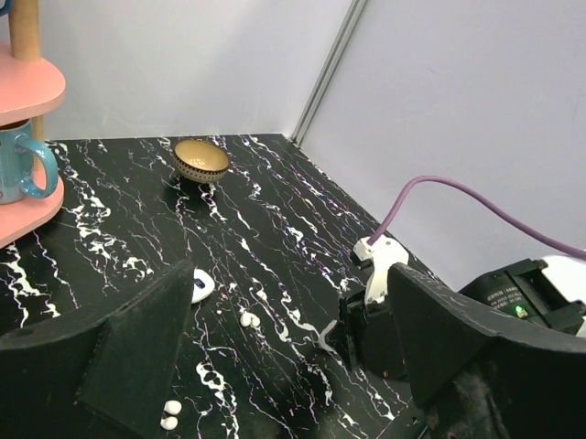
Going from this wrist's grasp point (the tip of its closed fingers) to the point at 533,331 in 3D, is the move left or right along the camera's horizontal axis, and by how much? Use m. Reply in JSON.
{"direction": "right", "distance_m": 0.056}

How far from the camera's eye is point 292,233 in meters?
0.715

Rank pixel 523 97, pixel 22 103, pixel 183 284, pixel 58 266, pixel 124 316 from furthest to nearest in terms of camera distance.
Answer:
pixel 523 97
pixel 58 266
pixel 22 103
pixel 183 284
pixel 124 316

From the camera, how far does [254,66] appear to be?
32.19 inches

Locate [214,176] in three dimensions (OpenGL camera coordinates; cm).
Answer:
(-15.1, 8.7, -67.7)

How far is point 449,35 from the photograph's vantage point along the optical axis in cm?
75.5

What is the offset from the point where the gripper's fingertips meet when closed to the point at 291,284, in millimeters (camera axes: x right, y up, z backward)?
(-3, -86, -459)

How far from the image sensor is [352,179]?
3.265ft

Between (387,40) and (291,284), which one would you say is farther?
(387,40)

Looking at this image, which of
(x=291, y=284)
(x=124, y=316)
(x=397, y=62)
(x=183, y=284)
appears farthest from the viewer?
(x=397, y=62)

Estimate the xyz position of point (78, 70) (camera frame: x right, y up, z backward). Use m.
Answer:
(-0.361, 0.255, -0.590)

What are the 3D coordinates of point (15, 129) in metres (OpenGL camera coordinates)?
(-0.330, 0.111, -0.417)

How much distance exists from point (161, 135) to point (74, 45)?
251 millimetres

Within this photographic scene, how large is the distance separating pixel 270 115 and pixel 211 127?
184 millimetres

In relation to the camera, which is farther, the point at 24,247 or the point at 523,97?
the point at 523,97

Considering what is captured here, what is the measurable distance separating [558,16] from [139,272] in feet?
2.713

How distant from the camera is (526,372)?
0.204 feet

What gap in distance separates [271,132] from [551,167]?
67.5 cm

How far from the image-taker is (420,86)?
0.818 metres

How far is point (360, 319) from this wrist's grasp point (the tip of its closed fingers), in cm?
27.6

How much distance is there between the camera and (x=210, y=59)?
2.413 feet

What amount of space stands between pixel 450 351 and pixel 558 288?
0.271 meters

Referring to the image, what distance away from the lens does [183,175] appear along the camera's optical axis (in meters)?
0.667

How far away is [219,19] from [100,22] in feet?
0.716

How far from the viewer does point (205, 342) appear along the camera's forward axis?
0.468 metres

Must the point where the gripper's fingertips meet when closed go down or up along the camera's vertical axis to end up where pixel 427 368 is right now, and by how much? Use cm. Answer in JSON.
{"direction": "down", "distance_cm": 2.4}
